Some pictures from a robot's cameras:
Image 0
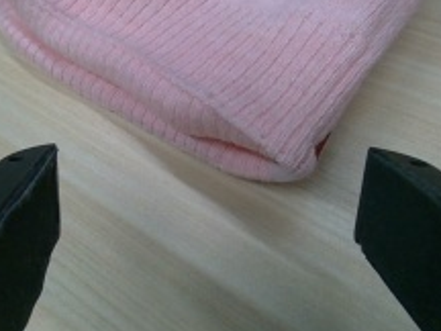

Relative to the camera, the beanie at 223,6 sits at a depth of 15.9 centimeters.
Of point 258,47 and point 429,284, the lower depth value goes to point 429,284.
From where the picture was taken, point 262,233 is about 13.7 centimeters away.
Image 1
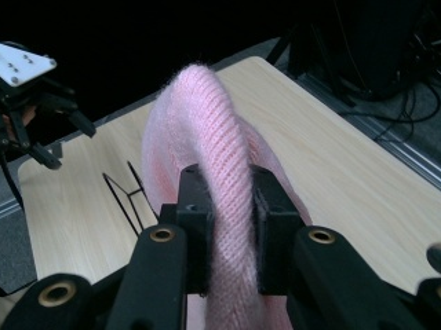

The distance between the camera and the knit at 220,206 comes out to 8.0 centimeters.
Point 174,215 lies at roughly 8.3 centimeters from the camera.
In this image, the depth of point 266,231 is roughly 7.6 centimeters.
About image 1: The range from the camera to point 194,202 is 7.9 centimeters.
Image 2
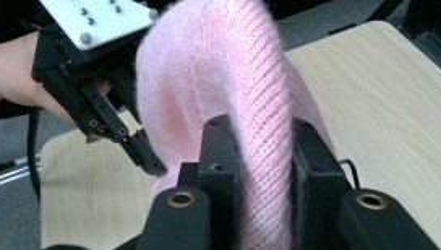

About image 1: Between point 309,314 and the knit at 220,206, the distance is 3.2 centimeters.
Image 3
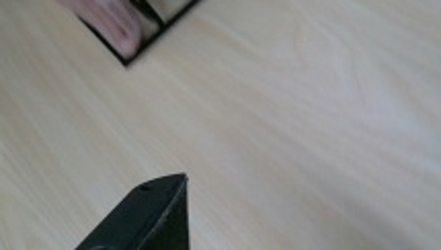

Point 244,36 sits 25.8 centimeters from the camera.
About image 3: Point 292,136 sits 21.2 centimeters from the camera.
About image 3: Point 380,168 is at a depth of 18.4 centimeters.
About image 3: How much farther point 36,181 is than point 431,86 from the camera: 7.5 centimeters.
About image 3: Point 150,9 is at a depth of 30.2 centimeters.
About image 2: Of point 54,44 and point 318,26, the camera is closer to point 54,44.
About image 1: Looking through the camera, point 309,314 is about 6.8 centimeters away.
